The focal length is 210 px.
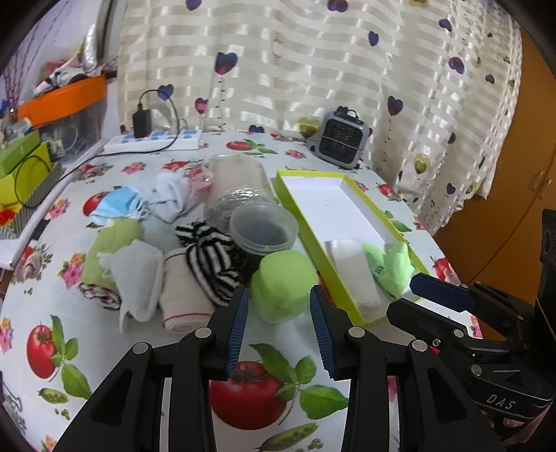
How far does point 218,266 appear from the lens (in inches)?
7.11

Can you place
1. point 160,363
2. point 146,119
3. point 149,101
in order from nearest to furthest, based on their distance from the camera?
point 160,363 → point 146,119 → point 149,101

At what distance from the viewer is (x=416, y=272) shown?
0.268 m

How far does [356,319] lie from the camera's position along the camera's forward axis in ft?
0.632

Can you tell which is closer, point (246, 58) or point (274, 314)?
point (274, 314)

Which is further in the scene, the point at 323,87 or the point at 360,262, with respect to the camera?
the point at 323,87

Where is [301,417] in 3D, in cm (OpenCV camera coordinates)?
(2.1, 16.0, 13.8)

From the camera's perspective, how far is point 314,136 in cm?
60.2

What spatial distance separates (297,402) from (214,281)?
134 mm

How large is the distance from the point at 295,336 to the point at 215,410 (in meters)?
0.108

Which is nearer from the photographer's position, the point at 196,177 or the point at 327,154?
the point at 196,177

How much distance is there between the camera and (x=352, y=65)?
431mm

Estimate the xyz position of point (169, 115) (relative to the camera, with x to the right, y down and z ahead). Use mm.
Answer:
(-302, -336, 473)

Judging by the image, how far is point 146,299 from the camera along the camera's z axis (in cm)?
15.4

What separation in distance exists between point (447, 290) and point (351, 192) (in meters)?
0.303

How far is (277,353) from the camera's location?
0.597 ft

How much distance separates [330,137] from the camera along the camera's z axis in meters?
0.479

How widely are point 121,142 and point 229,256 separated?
17.96 inches

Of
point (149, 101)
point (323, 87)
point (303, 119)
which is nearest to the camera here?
point (149, 101)

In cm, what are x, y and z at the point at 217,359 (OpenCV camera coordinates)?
(-2.2, 4.6, 6.8)

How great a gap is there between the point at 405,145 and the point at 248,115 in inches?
18.65

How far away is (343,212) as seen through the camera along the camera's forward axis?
14.35 inches

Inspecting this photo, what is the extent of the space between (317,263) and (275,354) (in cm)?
12.1
